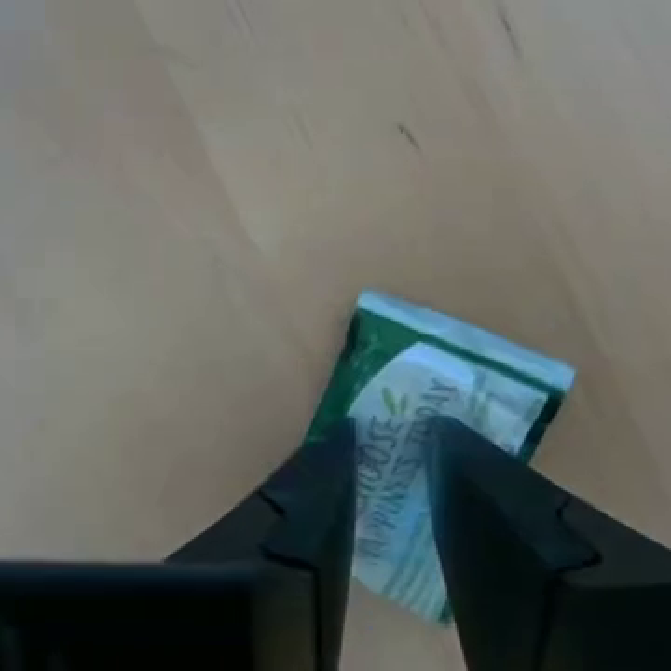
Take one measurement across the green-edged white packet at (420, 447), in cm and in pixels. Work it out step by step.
Real size ≈ 4.9 cm
Edge pixels: (364, 585), (471, 326)
Size in the image = √((471 − 364)² + (585 − 326)²) = 280 px
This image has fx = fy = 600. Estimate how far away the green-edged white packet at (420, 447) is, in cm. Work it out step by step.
Depth = focal length × real size ÷ size in the image = 600 × 4.9 ÷ 280 = 10.5 cm
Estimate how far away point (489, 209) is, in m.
0.10
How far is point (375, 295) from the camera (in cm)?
10.7
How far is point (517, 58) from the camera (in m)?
0.10
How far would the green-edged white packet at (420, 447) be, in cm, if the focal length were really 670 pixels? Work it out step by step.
Depth = focal length × real size ÷ size in the image = 670 × 4.9 ÷ 280 = 11.7 cm
